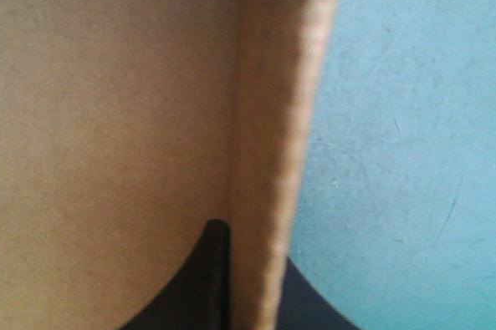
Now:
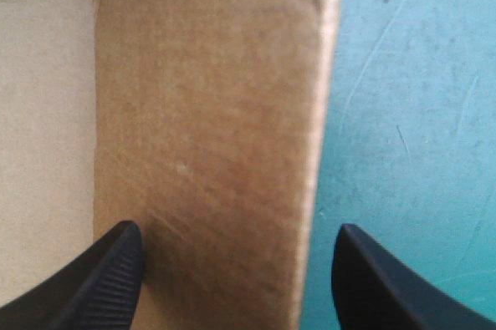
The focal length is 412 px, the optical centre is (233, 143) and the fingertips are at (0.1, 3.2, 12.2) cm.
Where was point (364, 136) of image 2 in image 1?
[369, 123]
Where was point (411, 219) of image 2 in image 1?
[403, 192]
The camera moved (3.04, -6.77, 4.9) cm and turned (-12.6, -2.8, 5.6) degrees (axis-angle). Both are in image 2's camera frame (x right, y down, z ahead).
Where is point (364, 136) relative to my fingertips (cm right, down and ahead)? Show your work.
In image 1: (369, 123)
Lens distortion: small
With the camera's turn undone = (369, 123) rotated by (12.6, 2.8, -5.6) degrees = (390, 13)
Shift in y = 13 - 136 = -123 px
Pixels from centre = 13 - 143 = -130 px
Depth = (focal length × move down - pixels from centre × move ahead) / shift = (412 × (-6.77) - (-130) × 4.9) / (-123) = (-2789.24 - (-637)) / (-123) = -2152.24 / (-123) = 17.5 cm
Right of the camera = (x - centre x) × depth / focal length = (364 - 233) × 17.5 / 412 = 5.6 cm
Down from the camera = (y - centre y) × depth / focal length = (136 - 143) × 17.5 / 412 = -0.3 cm
Offset = (right, down, depth) - fingertips = (5.6, -0.3, 17.5) - (0.1, 3.2, 12.2) = (5.5, -3.5, 5.3) cm
If I closed now, would that point be between the fingertips? no
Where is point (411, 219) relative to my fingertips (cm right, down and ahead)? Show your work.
In image 1: (403, 192)
Lens distortion: small
With the camera's turn undone = (403, 192) rotated by (12.6, 2.8, -5.6) degrees = (427, 83)
Shift in y = 83 - 219 = -136 px
Pixels from centre = 83 - 143 = -60 px
Depth = (focal length × move down - pixels from centre × move ahead) / shift = (412 × (-6.77) - (-60) × 4.9) / (-136) = (-2789.24 - (-294)) / (-136) = -2495.24 / (-136) = 18.3 cm
Right of the camera = (x - centre x) × depth / focal length = (411 - 233) × 18.3 / 412 = 7.9 cm
Down from the camera = (y - centre y) × depth / focal length = (219 - 143) × 18.3 / 412 = 3.4 cm
Offset = (right, down, depth) - fingertips = (7.9, 3.4, 18.3) - (0.1, 3.2, 12.2) = (7.8, 0.2, 6.1) cm
If I closed now, would that point be between the fingertips? no
